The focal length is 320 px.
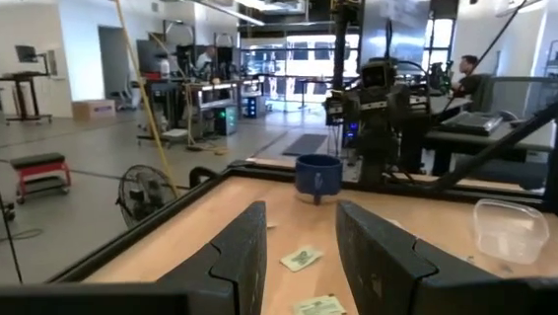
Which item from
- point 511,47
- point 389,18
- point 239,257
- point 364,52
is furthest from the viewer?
point 511,47

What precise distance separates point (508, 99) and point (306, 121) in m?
3.79

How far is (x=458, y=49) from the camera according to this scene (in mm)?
4605

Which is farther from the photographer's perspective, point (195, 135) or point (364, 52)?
point (195, 135)

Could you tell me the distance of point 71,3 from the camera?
5.37 metres

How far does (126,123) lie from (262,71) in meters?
2.69

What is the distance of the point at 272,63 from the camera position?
17.953ft

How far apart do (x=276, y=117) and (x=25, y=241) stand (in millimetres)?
4236

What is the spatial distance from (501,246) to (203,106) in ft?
16.46

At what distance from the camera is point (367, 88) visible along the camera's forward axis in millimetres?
602

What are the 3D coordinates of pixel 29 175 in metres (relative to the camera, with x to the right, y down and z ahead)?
(-2.183, 0.155, 2.698)

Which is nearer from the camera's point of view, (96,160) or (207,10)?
(96,160)

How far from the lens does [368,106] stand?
58.7 cm

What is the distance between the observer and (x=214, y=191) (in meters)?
0.75

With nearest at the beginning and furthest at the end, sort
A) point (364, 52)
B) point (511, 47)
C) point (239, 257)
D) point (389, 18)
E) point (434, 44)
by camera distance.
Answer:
point (239, 257) < point (364, 52) < point (389, 18) < point (511, 47) < point (434, 44)

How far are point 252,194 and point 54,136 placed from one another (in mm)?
5358

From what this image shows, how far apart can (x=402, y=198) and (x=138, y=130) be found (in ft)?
17.69

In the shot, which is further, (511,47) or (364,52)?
(511,47)

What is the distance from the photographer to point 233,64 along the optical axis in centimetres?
542.0

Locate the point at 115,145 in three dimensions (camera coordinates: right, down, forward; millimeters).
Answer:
(-2352, -170, 4511)

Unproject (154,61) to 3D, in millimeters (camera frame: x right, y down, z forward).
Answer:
(-1968, -1507, 4943)

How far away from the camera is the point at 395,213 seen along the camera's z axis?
644 mm

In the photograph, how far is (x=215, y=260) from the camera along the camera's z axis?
0.07 meters
